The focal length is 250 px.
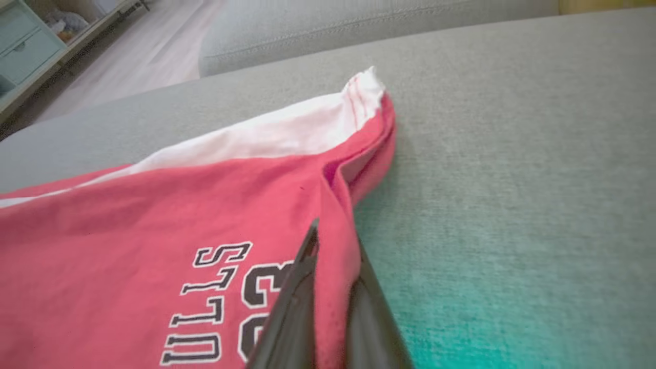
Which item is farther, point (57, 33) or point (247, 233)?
point (57, 33)

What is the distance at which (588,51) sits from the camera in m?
0.14

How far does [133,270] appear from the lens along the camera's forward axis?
0.363 feet

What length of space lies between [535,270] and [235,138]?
0.463 ft

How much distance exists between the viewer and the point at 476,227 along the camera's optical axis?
97 mm

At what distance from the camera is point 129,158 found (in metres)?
0.19

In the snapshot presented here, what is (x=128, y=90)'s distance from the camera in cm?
131.1

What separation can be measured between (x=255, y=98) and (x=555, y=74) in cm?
18.6

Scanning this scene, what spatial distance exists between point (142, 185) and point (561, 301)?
179mm

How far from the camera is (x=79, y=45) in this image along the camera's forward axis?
1728mm

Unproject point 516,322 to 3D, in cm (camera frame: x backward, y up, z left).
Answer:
(-7.9, -3.7, -6.0)

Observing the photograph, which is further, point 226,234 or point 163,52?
point 163,52

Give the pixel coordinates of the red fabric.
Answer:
[332,205]

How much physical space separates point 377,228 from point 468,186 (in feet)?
0.14

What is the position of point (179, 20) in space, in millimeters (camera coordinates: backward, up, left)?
(-1785, 1344, 1083)

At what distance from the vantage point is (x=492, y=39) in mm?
168

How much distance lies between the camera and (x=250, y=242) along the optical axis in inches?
4.15

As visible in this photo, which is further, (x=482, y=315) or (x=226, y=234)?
(x=226, y=234)
